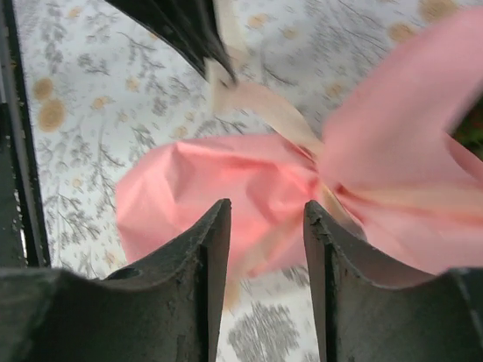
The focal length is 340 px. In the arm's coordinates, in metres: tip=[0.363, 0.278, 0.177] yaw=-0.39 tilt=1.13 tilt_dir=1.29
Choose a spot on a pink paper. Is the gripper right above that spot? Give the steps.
Pink paper: pixel (387, 139)
Where the gripper would land: (307, 229)
Offset right in the picture ≈ 0.058 m
Offset up in the picture ≈ 0.041 m
Picture right, in the arm's axes = (cos(yaw), sin(yaw)) = (cos(-0.39), sin(-0.39)) = (0.925, -0.380)
Picture up, in the arm's axes = (-sin(yaw), cos(yaw)) = (0.380, 0.925)
Move = offset right × picture right + offset up × picture up = 0.058 × (0.925, -0.380) + 0.041 × (0.380, 0.925) = (0.069, 0.016) m
Target = tip + move = (0.363, 0.278) + (0.069, 0.016) = (0.432, 0.294) m
Distance to move = √(0.069² + 0.016²) = 0.071 m
Lined up (within 0.02 m)? 0.071 ≥ 0.02, so no
